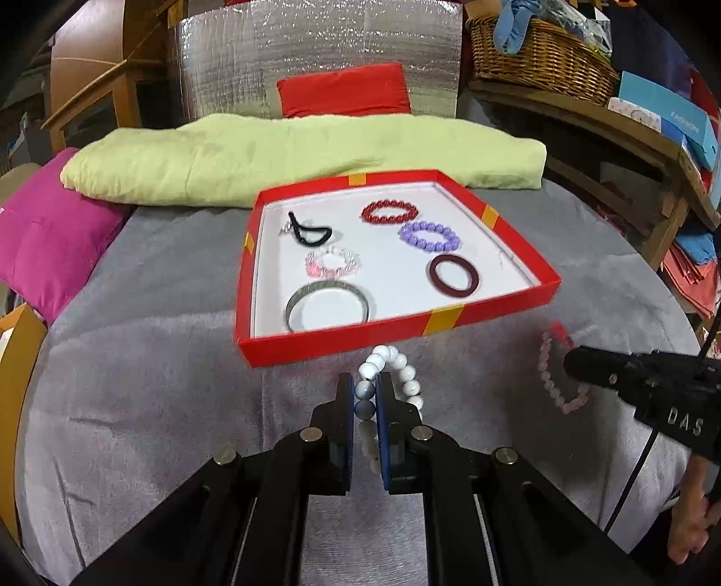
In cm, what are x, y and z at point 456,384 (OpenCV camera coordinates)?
(6.2, 4.8, 16.7)

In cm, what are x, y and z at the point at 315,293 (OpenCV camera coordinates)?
(-3.6, -1.3, 22.2)

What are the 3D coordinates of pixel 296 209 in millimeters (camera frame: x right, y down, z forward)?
(-82, -129, 336)

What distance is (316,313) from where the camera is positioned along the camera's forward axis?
20.8 centimetres

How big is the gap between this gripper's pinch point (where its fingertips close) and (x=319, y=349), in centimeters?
5.4

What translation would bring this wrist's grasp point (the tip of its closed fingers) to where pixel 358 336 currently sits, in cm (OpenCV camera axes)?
(0.0, -1.7, 4.6)

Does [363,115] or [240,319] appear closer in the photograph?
[240,319]

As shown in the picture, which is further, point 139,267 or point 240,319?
point 139,267

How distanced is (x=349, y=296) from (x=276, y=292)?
0.208 feet

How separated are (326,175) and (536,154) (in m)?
0.394

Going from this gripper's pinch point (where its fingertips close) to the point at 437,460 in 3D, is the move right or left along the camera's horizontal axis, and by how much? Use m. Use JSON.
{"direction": "right", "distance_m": 0.022}

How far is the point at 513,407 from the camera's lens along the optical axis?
0.498 feet

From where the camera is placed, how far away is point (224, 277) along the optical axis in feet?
0.827

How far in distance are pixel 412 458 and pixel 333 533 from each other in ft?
0.283

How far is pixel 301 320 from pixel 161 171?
323 millimetres

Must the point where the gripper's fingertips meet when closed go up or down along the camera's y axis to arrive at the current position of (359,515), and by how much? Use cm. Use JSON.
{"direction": "down", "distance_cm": 7.3}

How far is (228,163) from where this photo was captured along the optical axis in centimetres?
31.2

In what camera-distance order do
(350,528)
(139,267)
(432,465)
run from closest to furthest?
(432,465) → (350,528) → (139,267)

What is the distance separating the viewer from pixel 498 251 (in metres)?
0.267

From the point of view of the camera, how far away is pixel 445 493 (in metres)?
0.053

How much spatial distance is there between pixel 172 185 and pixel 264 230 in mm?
171

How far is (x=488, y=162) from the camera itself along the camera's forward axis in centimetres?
38.3

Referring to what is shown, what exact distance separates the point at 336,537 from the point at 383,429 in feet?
0.281

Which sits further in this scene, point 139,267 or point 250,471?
point 139,267

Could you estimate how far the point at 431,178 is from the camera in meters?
0.372

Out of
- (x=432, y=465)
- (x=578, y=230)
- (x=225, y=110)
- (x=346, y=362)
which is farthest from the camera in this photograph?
(x=225, y=110)

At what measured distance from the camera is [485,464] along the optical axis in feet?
0.219
